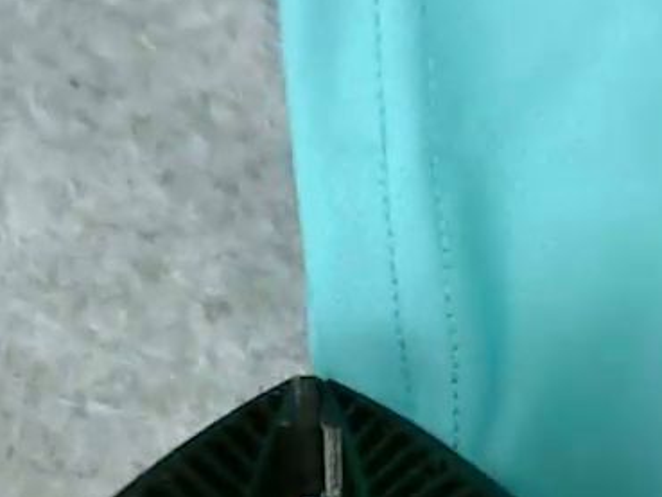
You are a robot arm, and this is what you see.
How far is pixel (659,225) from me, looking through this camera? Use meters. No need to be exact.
It's about 0.12 m away.
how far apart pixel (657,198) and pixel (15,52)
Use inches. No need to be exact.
Close to 4 in.
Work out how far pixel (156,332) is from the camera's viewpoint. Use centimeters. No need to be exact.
Estimated at 13 cm.
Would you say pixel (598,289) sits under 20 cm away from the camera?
Yes.
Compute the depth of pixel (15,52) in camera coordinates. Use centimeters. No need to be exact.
It's roughly 12 cm from the lens.
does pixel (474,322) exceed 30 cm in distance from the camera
No.
